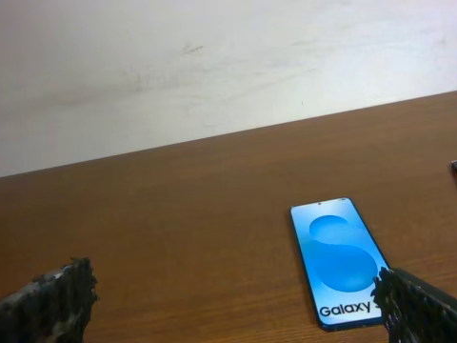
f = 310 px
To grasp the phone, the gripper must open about 75 millimeters.
